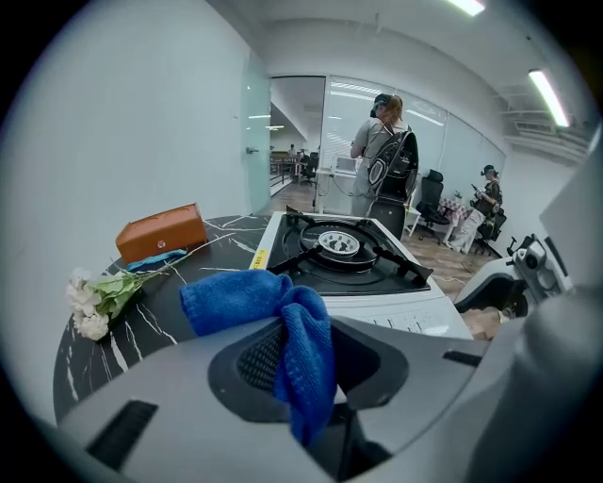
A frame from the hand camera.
Measured from the camera, the stove seen at column 350, row 260 is one hundred eighty-nine millimetres away.
From where the picture was taken, the person seen at column 370, row 140 is about seven hundred thirty-eight millimetres away.
The spot at column 432, row 268 has a depth from the camera of one thousand four hundred fifty-three millimetres.
The camera's distance to the spot at column 414, row 219 comes out to two thousand twelve millimetres.
Measured from the camera, the farther of the spot at column 209, row 152 and the spot at column 235, row 138 is the spot at column 235, row 138.
From the lens, the spot at column 311, row 230 is about two hundred fifty-four millimetres away.
